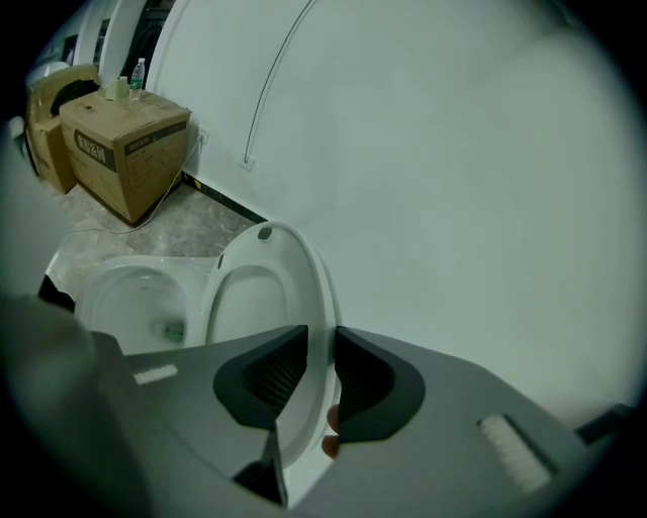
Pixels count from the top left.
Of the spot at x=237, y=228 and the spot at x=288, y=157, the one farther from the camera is the spot at x=237, y=228.
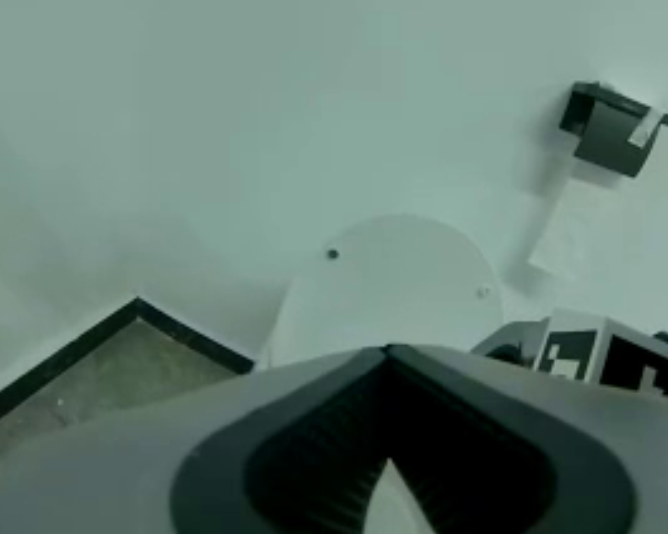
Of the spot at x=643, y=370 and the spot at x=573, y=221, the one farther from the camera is the spot at x=573, y=221.
